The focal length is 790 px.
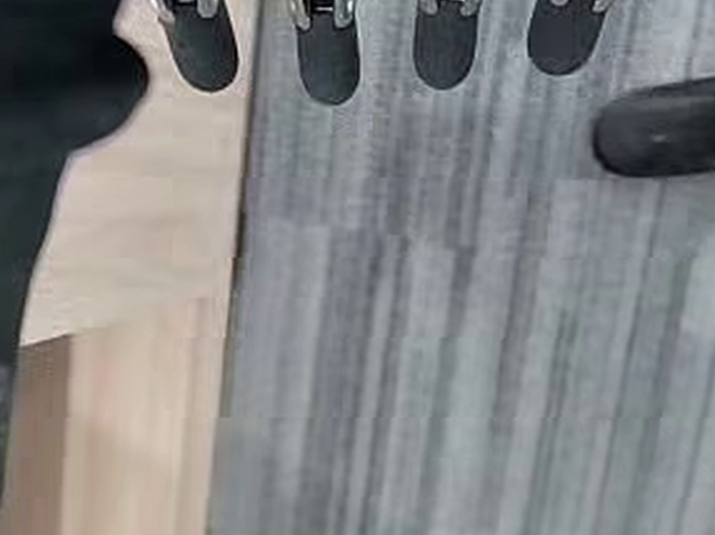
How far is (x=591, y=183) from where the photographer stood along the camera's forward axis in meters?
0.623

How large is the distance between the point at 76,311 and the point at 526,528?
0.433 metres

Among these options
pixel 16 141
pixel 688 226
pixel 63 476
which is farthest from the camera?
pixel 63 476

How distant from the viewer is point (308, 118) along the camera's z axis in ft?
2.163

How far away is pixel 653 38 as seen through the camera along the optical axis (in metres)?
0.594

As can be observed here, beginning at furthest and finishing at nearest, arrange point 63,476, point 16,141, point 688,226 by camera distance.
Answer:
1. point 63,476
2. point 688,226
3. point 16,141

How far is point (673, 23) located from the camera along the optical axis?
590mm

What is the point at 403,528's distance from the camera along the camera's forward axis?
0.709 m

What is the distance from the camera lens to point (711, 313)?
0.623 meters

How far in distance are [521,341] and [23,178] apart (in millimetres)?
623

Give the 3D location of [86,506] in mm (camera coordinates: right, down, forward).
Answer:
(-242, 212, 688)

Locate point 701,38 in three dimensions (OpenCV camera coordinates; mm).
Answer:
(245, -165, 588)

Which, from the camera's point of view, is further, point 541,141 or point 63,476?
point 63,476

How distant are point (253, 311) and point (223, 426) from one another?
11.6 centimetres

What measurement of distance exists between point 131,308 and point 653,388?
40.8 cm

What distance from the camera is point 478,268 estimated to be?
0.653 m

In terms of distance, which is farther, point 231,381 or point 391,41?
point 231,381

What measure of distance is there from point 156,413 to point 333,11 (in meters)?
0.551

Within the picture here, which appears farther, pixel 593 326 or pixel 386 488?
pixel 386 488

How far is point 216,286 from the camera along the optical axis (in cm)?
66.0

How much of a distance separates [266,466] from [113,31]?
2.282 feet

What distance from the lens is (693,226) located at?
0.614m

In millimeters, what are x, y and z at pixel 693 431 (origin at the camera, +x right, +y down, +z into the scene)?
(260, 127, 642)
